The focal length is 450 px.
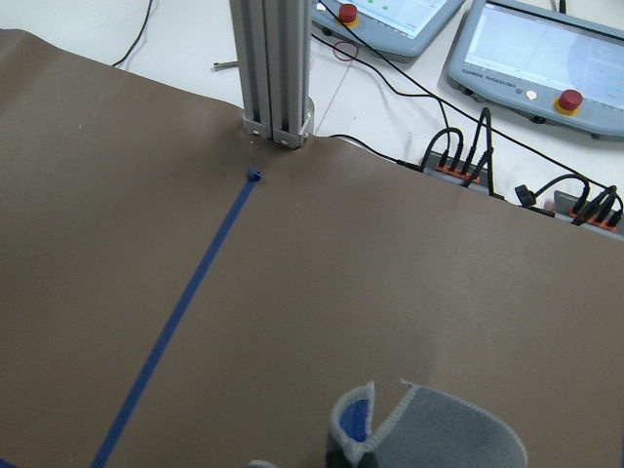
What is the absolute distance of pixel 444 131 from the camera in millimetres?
527

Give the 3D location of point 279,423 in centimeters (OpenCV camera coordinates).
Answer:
(-2.8, 15.7, 37.0)

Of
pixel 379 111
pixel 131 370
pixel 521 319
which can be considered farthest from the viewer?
pixel 379 111

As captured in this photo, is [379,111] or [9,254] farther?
[379,111]

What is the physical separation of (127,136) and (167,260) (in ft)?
0.535

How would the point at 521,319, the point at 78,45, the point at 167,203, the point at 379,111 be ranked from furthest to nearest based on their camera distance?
the point at 78,45
the point at 379,111
the point at 167,203
the point at 521,319

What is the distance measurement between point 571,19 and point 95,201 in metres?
0.760

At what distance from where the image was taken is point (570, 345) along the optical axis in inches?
16.09

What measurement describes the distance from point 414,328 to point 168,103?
0.370 m

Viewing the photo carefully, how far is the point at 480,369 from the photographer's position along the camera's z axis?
0.397 metres

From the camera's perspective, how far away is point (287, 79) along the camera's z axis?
16.28 inches

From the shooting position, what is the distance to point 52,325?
0.400 metres

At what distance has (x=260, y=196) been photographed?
47.0cm

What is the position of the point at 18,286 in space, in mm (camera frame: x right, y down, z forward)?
(-273, 50, 416)

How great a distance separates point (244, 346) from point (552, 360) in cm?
27.5

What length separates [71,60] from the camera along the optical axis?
21.64 inches

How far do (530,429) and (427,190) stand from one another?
24.2 centimetres

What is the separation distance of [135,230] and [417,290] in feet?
0.925

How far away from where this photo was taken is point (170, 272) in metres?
0.427

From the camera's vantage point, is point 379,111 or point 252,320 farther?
point 379,111

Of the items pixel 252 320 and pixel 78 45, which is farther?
pixel 78 45

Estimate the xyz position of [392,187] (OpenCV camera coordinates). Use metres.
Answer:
(0.084, -0.048, 0.481)

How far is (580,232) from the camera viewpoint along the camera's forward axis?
0.464 m
